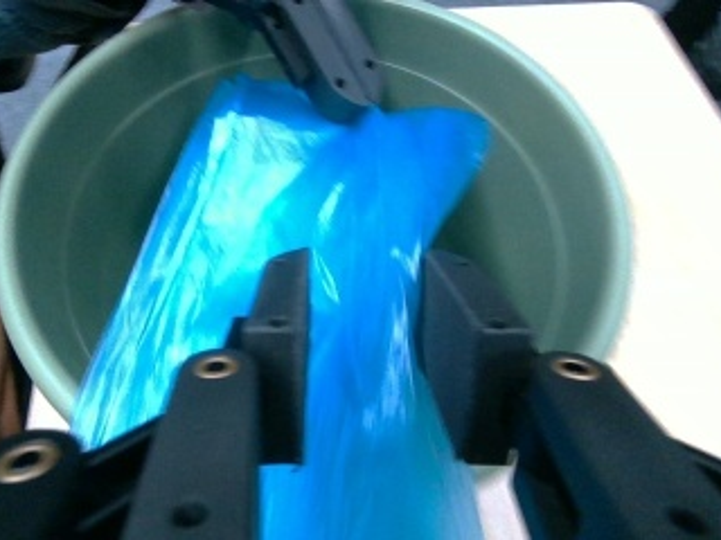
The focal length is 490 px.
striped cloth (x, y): Striped cloth not found
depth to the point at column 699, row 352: 37.6 centimetres
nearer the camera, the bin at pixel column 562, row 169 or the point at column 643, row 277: The bin at pixel column 562, row 169
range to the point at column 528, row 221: 22.0 centimetres
